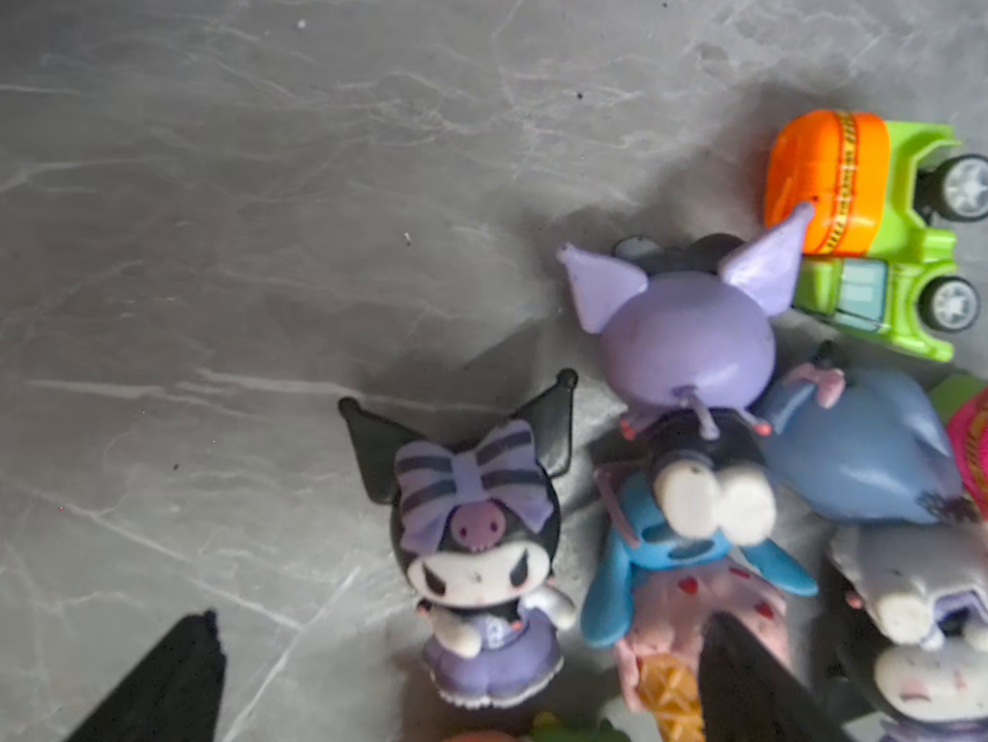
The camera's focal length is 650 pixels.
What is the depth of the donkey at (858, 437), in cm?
13.1
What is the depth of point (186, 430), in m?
0.16
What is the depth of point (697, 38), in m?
0.16
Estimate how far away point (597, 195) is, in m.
0.16
